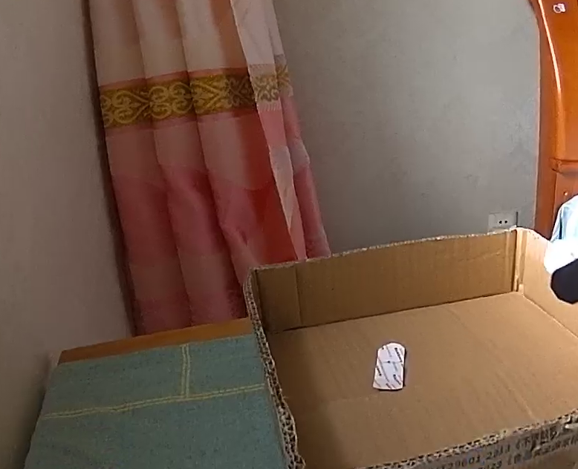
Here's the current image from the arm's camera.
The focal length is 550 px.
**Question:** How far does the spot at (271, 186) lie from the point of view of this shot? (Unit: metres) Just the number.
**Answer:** 0.878

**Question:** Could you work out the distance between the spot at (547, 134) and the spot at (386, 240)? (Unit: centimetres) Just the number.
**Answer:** 47.0

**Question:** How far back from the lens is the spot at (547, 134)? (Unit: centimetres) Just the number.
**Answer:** 117.5

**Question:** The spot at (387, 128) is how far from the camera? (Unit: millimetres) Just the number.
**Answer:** 1270

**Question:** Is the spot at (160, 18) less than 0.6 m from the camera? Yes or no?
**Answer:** No

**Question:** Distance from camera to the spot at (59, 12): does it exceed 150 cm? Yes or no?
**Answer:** No

